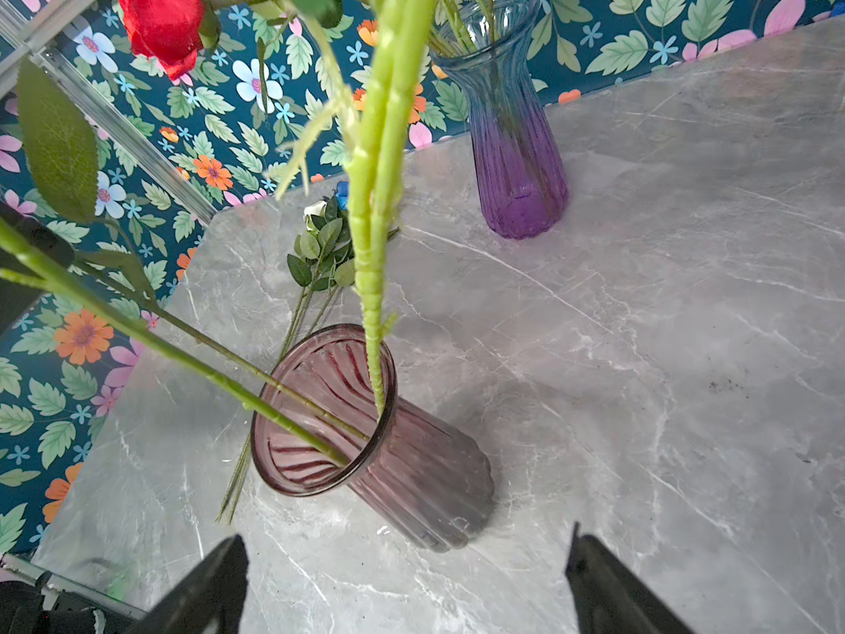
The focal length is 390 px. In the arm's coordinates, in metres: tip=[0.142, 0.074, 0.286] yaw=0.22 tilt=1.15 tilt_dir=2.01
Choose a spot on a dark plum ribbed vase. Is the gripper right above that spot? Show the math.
Dark plum ribbed vase: pixel (426, 472)
Going straight down, the gripper lands at: (564, 605)
Gap right in the picture ≈ -0.056 m
Gap up in the picture ≈ 0.069 m
Picture right, in the arm's axes = (cos(yaw), sin(yaw)) = (cos(0.22), sin(0.22)) = (0.976, 0.218)
Picture up, in the arm's axes = (-sin(yaw), cos(yaw)) = (-0.218, 0.976)
Move = gap right × picture right + gap up × picture up = -0.056 × (0.976, 0.218) + 0.069 × (-0.218, 0.976) = (-0.070, 0.055) m
New position = tip + move = (0.142, 0.074) + (-0.070, 0.055) = (0.072, 0.129) m
Length of the move = √((-0.070)² + 0.055²) = 0.089 m
Lined up (within 0.02 m)? 0.089 ≥ 0.02, so no
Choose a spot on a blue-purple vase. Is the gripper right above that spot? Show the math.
Blue-purple vase: pixel (514, 148)
Going straight down, the gripper lands at: (564, 605)
Gap right in the picture ≈ 0.055 m (as if seen from straight overhead; perspective puts the point's pixel left of the landing spot)
Gap up in the picture ≈ 0.371 m
Picture right, in the arm's axes = (cos(yaw), sin(yaw)) = (cos(0.22), sin(0.22)) = (0.976, 0.218)
Picture up, in the arm's axes = (-sin(yaw), cos(yaw)) = (-0.218, 0.976)
Move = gap right × picture right + gap up × picture up = 0.055 × (0.976, 0.218) + 0.371 × (-0.218, 0.976) = (-0.027, 0.374) m
New position = tip + move = (0.142, 0.074) + (-0.027, 0.374) = (0.115, 0.448) m
Length of the move = √((-0.027)² + 0.374²) = 0.375 m
Lined up (within 0.02 m)? 0.375 ≥ 0.02, so no
